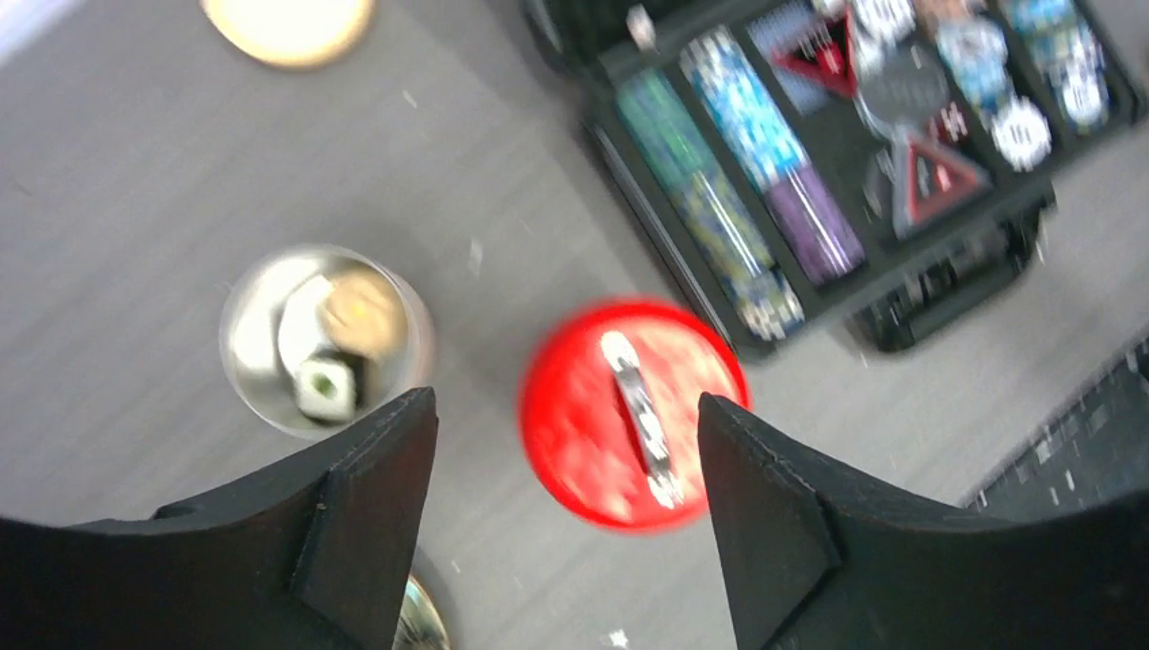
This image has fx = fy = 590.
Edge to edge, the tan rounded morsel located at column 361, row 310 spans two inches.
Along the camera's viewing axis, the tan rounded morsel located at column 361, row 310 is fifteen inches out.
In this image, the depth of the lid located at column 580, row 436 is roughly ten inches.
